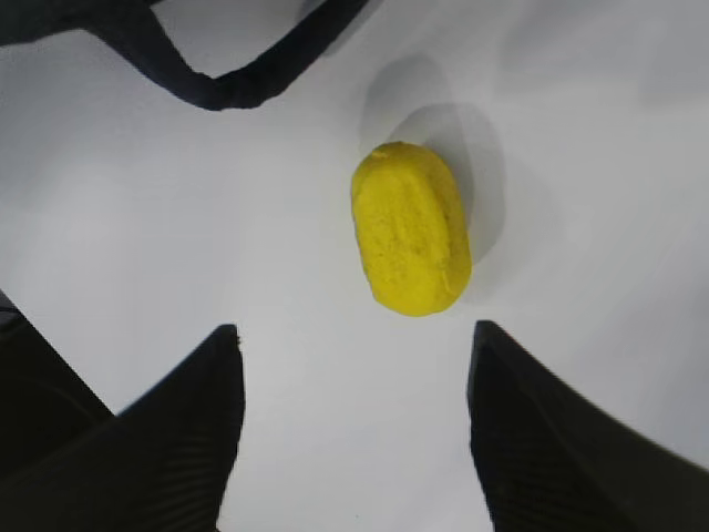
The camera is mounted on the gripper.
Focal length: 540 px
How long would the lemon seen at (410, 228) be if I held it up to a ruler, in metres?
0.066 m
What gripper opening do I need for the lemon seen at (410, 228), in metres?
0.041 m
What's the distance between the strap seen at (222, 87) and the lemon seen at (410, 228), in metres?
0.080 m
